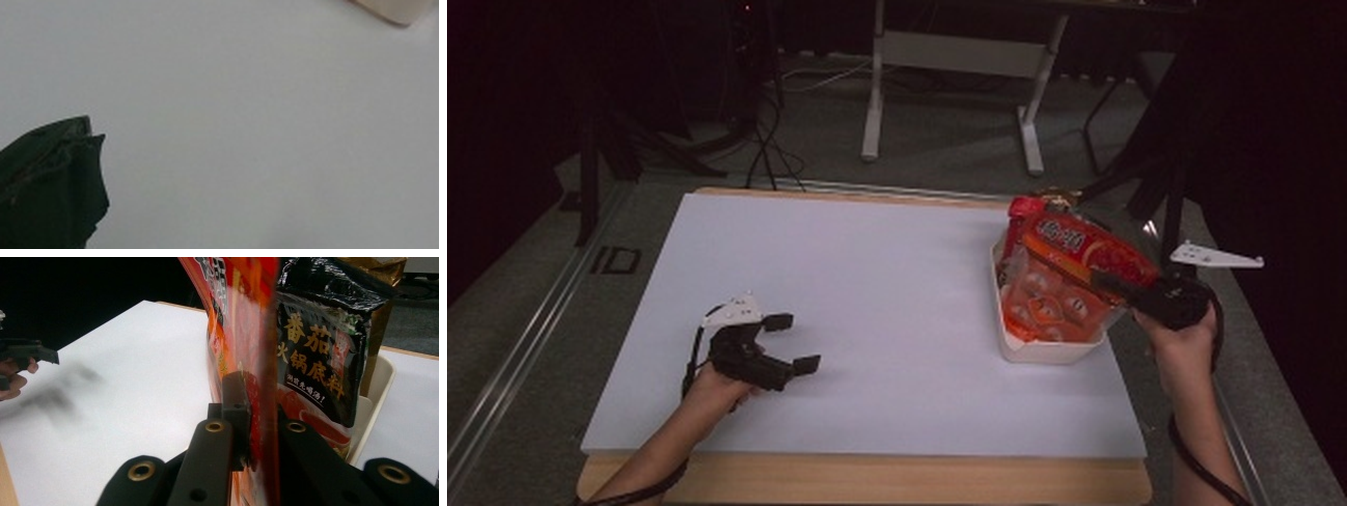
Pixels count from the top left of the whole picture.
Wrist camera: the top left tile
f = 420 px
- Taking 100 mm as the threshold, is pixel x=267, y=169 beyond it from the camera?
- yes
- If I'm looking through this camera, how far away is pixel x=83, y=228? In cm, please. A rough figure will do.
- around 8 cm
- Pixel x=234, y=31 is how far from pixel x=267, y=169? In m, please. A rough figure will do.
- around 0.12 m
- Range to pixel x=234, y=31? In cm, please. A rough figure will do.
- around 30 cm
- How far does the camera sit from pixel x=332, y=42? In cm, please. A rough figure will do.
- around 32 cm
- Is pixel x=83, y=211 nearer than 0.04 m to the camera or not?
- no
